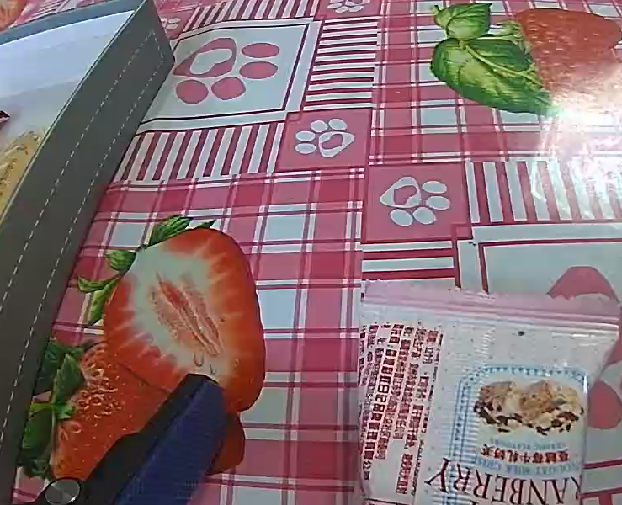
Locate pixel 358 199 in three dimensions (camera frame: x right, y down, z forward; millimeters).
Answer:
(13, -15, 149)

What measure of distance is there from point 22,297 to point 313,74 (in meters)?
0.129

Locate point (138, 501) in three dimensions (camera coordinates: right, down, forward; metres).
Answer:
(-0.031, 0.041, 0.078)

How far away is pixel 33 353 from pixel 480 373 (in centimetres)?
12.1

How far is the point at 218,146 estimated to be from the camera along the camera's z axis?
0.175 m

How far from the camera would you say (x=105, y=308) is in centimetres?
14.5

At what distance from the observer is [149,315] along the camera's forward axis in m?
0.141

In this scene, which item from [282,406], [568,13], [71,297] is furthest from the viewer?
[568,13]

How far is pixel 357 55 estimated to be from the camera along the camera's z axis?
192mm

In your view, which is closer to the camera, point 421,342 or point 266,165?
point 421,342

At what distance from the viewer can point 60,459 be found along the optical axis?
0.120 m

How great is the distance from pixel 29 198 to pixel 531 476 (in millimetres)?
141

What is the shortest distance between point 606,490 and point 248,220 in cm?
11.8

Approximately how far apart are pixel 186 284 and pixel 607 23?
197 millimetres

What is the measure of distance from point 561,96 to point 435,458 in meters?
0.134

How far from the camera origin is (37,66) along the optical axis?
0.722 feet

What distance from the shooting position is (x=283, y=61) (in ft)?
0.654

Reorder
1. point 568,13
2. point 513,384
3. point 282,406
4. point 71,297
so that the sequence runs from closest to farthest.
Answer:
point 513,384, point 282,406, point 71,297, point 568,13

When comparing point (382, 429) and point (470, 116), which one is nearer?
point (382, 429)

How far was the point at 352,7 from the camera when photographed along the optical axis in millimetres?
216

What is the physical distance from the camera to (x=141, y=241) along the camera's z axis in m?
0.157

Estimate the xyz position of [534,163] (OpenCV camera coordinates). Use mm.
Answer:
(66, -27, 143)

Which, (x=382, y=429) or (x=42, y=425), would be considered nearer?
(x=382, y=429)
